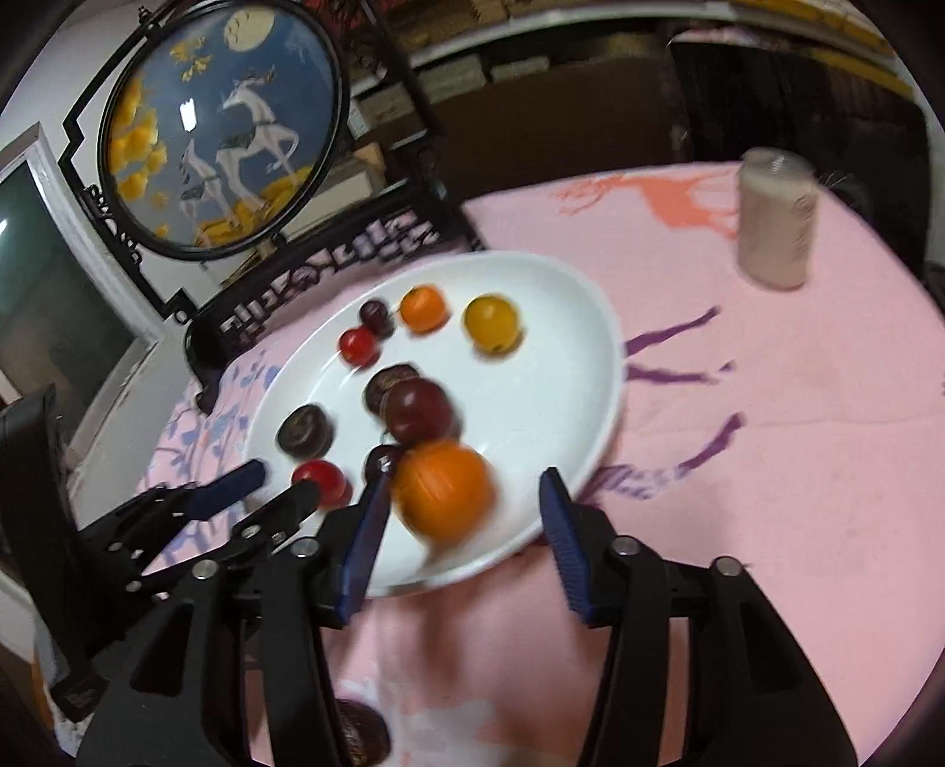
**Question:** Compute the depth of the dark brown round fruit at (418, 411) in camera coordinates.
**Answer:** The dark brown round fruit at (418, 411) has a depth from the camera of 0.179 metres.

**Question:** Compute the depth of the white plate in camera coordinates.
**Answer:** The white plate has a depth from the camera of 0.194 metres.

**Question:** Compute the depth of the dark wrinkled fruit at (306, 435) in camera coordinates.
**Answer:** The dark wrinkled fruit at (306, 435) has a depth from the camera of 0.218 metres.

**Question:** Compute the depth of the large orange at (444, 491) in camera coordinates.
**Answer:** The large orange at (444, 491) has a depth from the camera of 0.135 metres.

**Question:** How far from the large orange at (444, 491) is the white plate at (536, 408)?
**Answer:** The distance of the white plate at (536, 408) from the large orange at (444, 491) is about 0.080 metres.

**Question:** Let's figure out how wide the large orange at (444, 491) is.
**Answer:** The large orange at (444, 491) measures 0.042 metres across.

